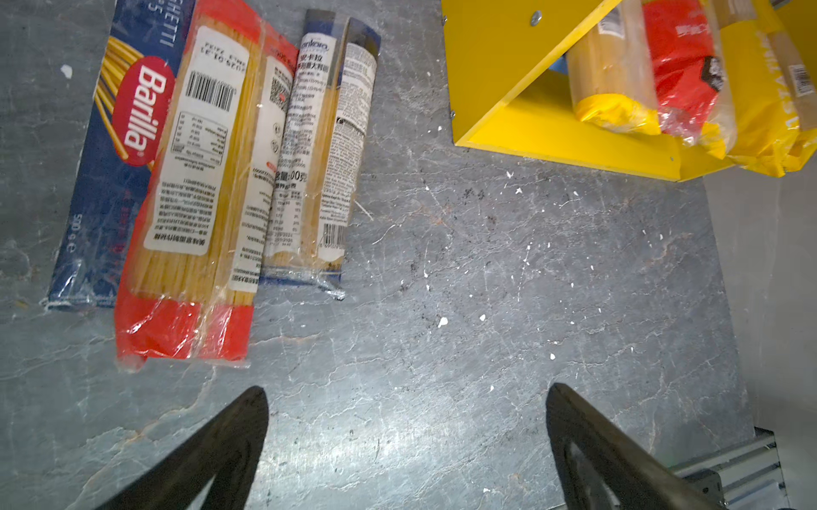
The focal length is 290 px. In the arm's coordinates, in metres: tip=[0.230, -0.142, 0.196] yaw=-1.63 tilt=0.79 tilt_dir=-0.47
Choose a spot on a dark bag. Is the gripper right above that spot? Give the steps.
Dark bag: at (322, 141)
Going straight down, the gripper lands at: (329, 351)
Gap right in the picture ≈ -0.021 m
Gap up in the picture ≈ 0.172 m
Picture right, in the arm's axes = (cos(yaw), sin(yaw)) = (cos(-1.63), sin(-1.63)) = (-0.059, -0.998)
Picture up, in the arm's axes = (-sin(yaw), cos(yaw)) = (0.998, -0.059)
Move = gap right * picture right + gap up * picture up = -0.021 * (-0.059, -0.998) + 0.172 * (0.998, -0.059) = (0.173, 0.011) m
New position = tip + move = (0.230, -0.142) + (0.173, 0.011) = (0.403, -0.131) m
Length of the move = sqrt(0.173^2 + 0.011^2) = 0.173 m
Lined up (within 0.02 m)? 0.173 >= 0.02, so no
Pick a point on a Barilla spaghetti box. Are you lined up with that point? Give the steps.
Barilla spaghetti box: at (111, 154)
Going straight down, the gripper lands at: (329, 351)
Gap right in the picture ≈ -0.159 m
Gap up in the picture ≈ 0.130 m
Picture right, in the arm's axes = (cos(yaw), sin(yaw)) = (cos(-1.63), sin(-1.63)) = (-0.059, -0.998)
Picture up, in the arm's axes = (-sin(yaw), cos(yaw)) = (0.998, -0.059)
Move = gap right * picture right + gap up * picture up = -0.159 * (-0.059, -0.998) + 0.130 * (0.998, -0.059) = (0.139, 0.151) m
New position = tip + move = (0.230, -0.142) + (0.139, 0.151) = (0.369, 0.009) m
Length of the move = sqrt(0.139^2 + 0.151^2) = 0.205 m
Lined up (within 0.02 m)? 0.205 >= 0.02, so no
